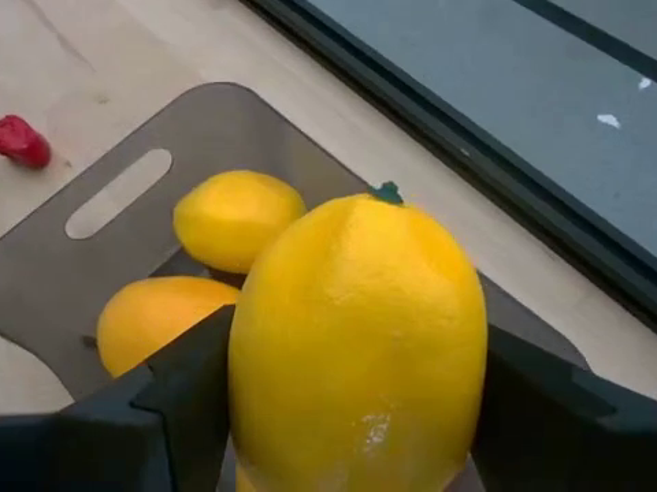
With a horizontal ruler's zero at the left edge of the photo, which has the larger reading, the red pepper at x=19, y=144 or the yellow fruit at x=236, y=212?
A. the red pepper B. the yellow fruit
B
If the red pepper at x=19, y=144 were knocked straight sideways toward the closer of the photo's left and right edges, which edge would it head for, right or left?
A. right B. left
B
